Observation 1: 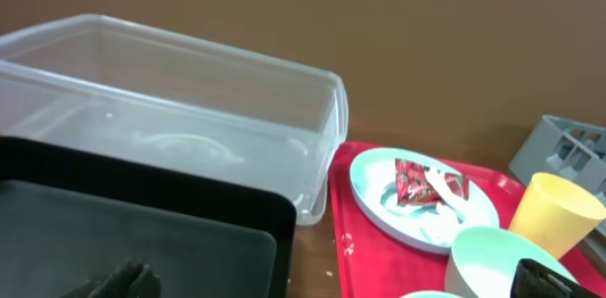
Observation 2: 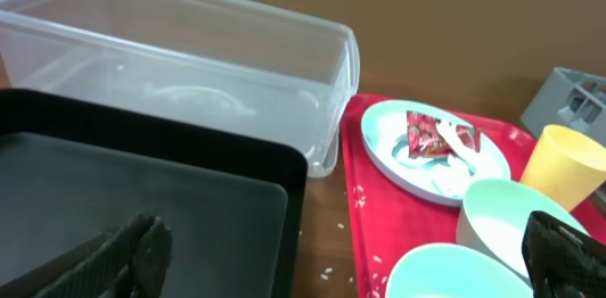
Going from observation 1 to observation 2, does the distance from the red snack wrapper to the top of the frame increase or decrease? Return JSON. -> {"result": "decrease"}
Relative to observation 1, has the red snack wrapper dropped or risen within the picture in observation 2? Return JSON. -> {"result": "risen"}
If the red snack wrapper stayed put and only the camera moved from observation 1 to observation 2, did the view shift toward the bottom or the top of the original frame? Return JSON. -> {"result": "the bottom"}
